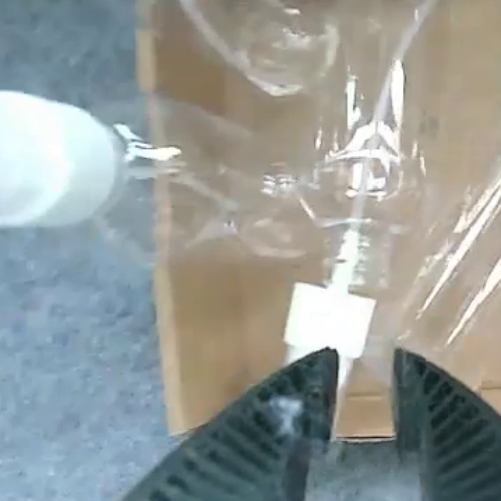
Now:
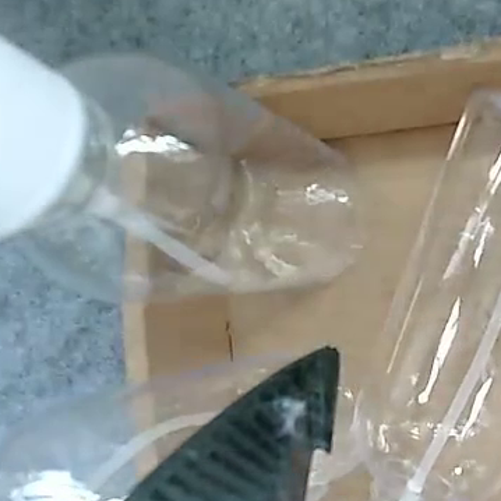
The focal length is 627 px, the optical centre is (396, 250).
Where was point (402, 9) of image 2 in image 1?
out of view
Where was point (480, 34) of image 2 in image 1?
out of view
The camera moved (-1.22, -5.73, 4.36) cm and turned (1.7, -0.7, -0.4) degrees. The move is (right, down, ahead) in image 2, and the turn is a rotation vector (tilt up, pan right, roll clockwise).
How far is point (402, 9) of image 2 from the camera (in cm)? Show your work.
Match in image 1: out of view, so can't triangulate
Depth by eye ≈ 17.8 cm
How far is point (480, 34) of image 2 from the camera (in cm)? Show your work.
Match in image 1: out of view, so can't triangulate
Depth by eye ≈ 17.3 cm
